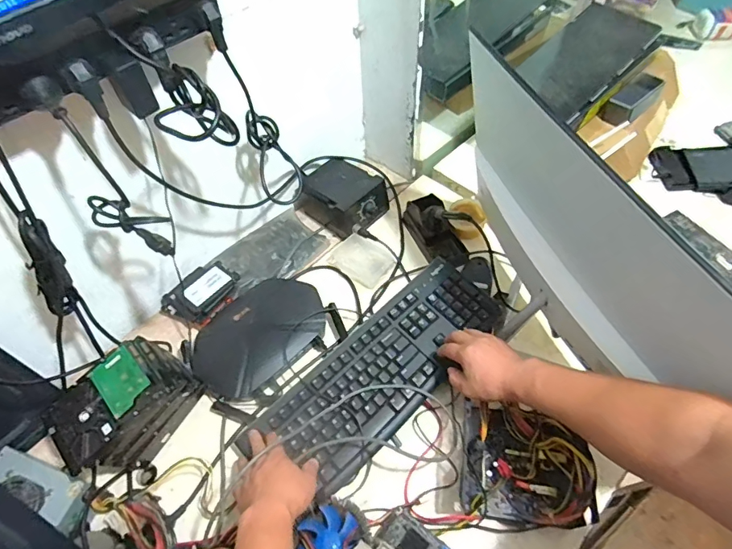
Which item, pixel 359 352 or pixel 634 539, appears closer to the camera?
pixel 359 352

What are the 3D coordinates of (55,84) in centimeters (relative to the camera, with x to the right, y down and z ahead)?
(-31.5, -19.4, 45.9)

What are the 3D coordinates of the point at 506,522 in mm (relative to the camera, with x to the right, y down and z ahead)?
(183, 323, 587)

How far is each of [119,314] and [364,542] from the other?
20.87 inches

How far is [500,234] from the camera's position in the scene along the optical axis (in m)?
0.755

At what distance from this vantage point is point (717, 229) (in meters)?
0.912

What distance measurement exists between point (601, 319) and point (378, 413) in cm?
32.3

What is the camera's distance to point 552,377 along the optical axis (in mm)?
504

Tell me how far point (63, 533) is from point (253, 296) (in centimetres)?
40.3

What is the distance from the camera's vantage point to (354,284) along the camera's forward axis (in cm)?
82.3

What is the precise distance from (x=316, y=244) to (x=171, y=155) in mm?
297

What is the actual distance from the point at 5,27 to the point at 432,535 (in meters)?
0.696

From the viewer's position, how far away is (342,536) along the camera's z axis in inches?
22.03

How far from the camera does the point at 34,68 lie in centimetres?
44.3

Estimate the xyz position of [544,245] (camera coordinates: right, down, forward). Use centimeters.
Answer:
(24.8, -4.1, 62.7)

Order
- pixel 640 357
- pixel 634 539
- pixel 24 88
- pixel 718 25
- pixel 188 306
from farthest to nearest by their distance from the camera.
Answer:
1. pixel 718 25
2. pixel 634 539
3. pixel 188 306
4. pixel 640 357
5. pixel 24 88

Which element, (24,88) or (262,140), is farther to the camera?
(262,140)

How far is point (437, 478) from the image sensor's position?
0.632 m

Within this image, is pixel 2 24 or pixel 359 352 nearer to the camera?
pixel 2 24

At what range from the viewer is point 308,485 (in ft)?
1.751

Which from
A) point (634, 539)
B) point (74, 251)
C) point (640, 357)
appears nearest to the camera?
point (640, 357)

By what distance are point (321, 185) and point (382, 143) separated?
18.1cm

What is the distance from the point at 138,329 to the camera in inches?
30.64
